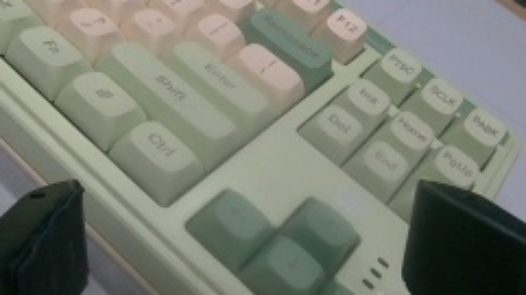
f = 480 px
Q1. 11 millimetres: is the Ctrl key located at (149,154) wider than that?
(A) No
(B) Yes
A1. (B)

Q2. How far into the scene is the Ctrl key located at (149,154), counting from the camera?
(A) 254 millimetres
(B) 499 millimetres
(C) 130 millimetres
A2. (C)

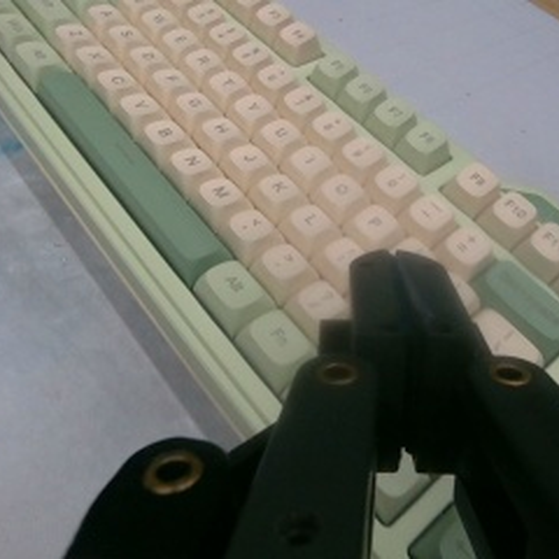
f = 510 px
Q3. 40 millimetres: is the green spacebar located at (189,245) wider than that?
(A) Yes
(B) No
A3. (B)

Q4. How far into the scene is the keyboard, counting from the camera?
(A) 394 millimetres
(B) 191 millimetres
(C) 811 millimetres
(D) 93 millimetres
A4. (B)

